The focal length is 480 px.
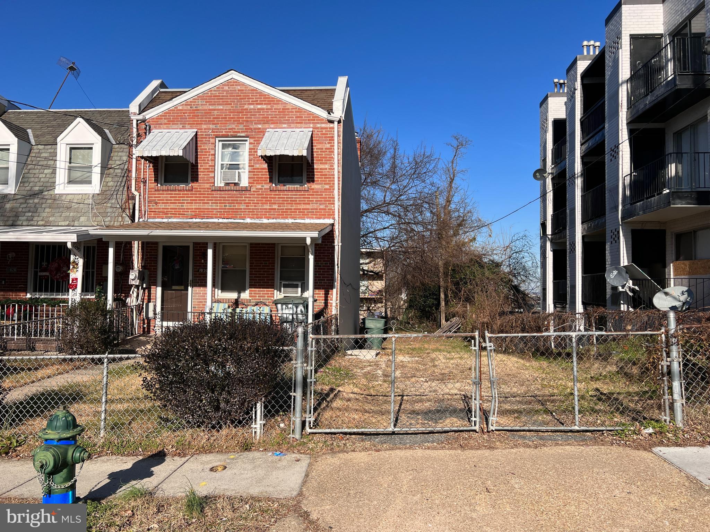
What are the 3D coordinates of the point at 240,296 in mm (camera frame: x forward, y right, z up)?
(12984, -3086, -836)

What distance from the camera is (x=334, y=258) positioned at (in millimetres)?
12891

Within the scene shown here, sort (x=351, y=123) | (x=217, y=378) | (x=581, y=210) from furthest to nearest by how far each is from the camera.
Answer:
(x=581, y=210)
(x=351, y=123)
(x=217, y=378)

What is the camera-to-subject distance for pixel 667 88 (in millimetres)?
12766

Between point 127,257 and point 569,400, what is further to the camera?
point 127,257

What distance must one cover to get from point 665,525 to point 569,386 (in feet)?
16.4

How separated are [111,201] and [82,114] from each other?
455cm

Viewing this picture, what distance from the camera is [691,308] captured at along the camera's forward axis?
12648 mm

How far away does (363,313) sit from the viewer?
1043 inches

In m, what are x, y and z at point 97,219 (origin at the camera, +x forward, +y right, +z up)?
(13.57, -7.25, 1.30)

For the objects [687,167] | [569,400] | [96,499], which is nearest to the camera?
[96,499]

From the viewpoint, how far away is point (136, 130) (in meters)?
13.4

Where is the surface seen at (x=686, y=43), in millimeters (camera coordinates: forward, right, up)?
(12922, 8879, 5961)

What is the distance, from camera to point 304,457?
5.23 m

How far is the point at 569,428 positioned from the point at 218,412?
412 cm

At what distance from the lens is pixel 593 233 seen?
731 inches

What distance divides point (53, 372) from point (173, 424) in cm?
480

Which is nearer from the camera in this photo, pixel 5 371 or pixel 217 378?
pixel 217 378

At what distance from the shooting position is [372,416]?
21.5 feet

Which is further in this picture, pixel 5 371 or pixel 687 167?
pixel 687 167

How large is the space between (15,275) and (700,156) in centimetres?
1920

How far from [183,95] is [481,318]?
1127 centimetres

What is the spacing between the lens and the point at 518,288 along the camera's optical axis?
75.2 ft
